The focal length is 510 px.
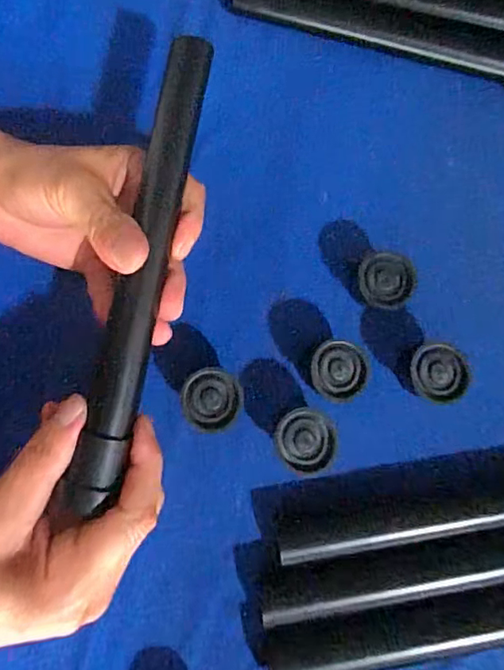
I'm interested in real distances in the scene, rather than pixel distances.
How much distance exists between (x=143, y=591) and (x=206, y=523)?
0.051 meters

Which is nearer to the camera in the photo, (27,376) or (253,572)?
(253,572)

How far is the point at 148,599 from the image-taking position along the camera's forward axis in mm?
339

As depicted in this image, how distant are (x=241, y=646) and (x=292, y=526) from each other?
68 millimetres

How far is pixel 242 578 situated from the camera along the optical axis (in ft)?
1.105

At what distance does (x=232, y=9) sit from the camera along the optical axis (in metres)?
0.329

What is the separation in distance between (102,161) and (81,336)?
0.626 ft

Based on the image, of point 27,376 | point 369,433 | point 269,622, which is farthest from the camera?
point 27,376

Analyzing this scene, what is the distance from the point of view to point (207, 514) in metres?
0.342

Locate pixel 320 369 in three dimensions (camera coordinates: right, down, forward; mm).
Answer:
(38, 15, 310)

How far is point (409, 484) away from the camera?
34.6 centimetres

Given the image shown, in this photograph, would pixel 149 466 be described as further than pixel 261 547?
No

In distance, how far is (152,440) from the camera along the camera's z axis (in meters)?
0.266

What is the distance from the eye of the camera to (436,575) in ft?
1.090

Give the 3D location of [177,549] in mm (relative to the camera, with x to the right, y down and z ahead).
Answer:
(-46, 120, 340)

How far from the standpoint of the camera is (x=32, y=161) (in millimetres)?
262

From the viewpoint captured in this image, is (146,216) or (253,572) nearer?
(146,216)

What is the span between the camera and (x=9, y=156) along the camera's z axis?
264mm

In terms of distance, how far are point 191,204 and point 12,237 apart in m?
0.113

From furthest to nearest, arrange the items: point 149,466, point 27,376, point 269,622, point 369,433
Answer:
point 27,376, point 369,433, point 269,622, point 149,466

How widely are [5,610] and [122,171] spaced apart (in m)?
0.211

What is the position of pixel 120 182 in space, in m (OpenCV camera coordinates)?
(-0.077, -0.089, 0.281)

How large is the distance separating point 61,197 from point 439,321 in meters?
0.251
